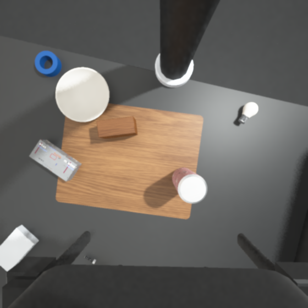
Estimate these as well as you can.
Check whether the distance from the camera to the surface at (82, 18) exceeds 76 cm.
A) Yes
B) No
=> A)
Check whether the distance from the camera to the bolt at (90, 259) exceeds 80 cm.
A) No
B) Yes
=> A)
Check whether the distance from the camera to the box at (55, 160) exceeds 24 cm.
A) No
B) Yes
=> B)
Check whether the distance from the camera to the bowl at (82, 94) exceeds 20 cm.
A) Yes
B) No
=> A)
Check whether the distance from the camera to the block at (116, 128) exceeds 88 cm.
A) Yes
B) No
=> B)
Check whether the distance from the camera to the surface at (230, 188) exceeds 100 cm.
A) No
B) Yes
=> A)
